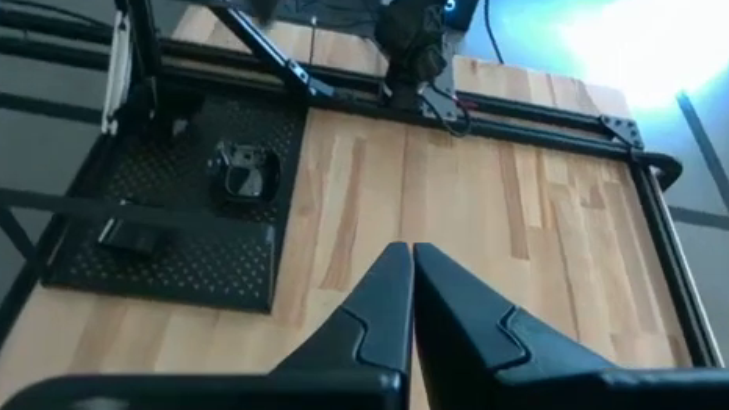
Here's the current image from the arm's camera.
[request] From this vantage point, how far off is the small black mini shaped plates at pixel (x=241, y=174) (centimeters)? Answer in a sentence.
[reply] From where the picture was taken, the small black mini shaped plates at pixel (x=241, y=174) is about 61.0 centimeters away.
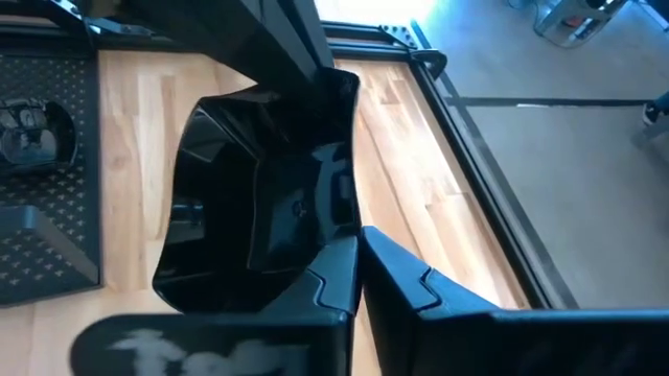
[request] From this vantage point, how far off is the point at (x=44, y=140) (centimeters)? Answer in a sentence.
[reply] From where the picture was taken, the point at (x=44, y=140) is about 34.1 centimeters away.
